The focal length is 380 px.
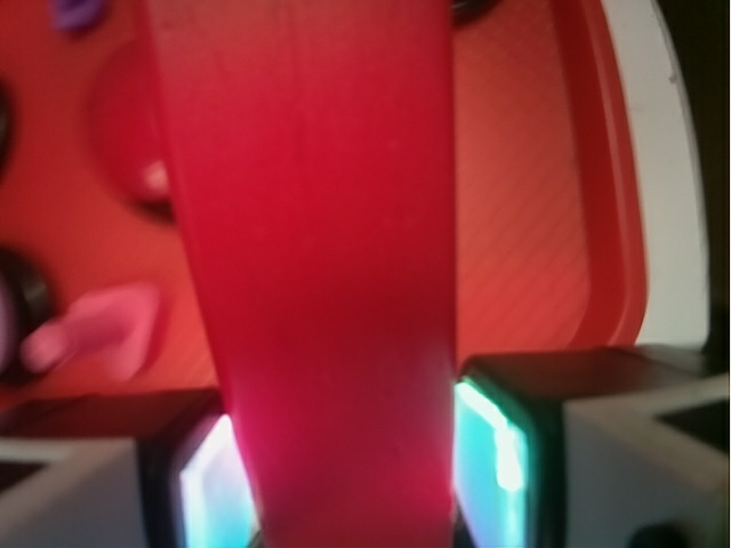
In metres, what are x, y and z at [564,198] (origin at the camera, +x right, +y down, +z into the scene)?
(0.099, -0.037, 0.167)

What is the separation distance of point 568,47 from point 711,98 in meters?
0.081

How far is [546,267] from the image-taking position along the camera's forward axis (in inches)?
6.65

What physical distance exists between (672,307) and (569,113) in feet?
0.345

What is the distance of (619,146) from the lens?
0.151 metres

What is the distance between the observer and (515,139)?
168mm

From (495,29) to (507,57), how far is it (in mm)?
15

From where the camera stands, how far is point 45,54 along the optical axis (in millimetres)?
189

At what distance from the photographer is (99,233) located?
190 mm

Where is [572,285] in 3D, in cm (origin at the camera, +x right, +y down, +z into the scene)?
(10.3, 0.3, 16.8)

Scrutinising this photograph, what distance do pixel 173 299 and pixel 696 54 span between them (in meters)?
0.291

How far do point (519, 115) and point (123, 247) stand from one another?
203 mm

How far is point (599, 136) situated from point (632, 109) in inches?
1.32

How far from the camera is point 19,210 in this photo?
0.640 feet

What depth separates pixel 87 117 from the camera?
18.6 cm

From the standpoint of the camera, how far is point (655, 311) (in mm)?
170

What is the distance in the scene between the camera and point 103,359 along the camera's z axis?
0.623 feet

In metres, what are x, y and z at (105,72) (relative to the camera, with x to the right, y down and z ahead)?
(-0.125, -0.107, 0.182)
